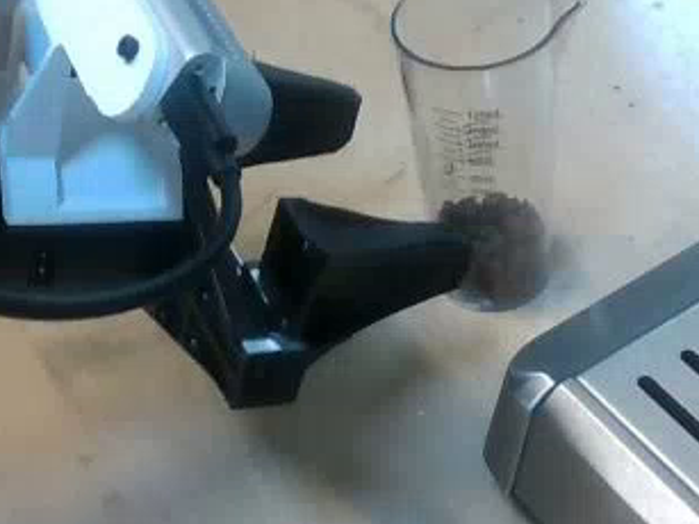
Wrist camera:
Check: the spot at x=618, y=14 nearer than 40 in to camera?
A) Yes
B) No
A
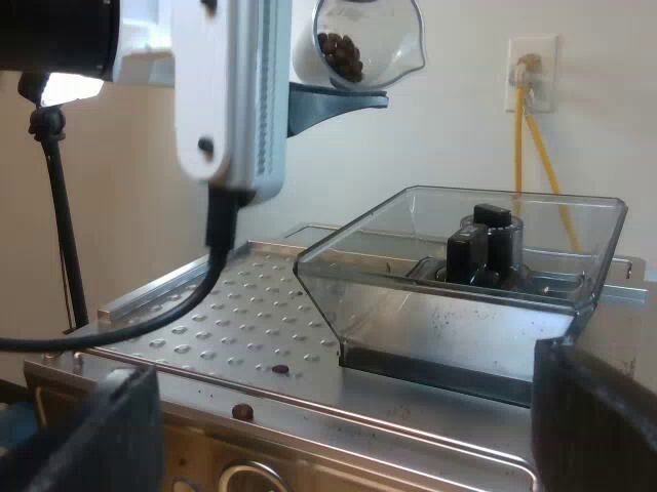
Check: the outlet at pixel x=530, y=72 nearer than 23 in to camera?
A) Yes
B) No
B
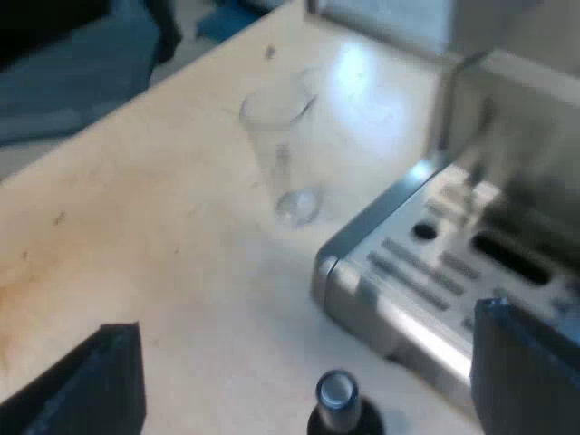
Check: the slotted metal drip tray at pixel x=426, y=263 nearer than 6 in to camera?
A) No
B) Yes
A
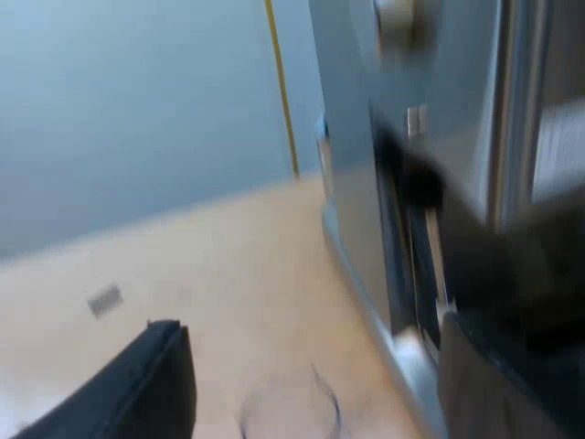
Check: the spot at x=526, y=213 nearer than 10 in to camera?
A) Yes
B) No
A
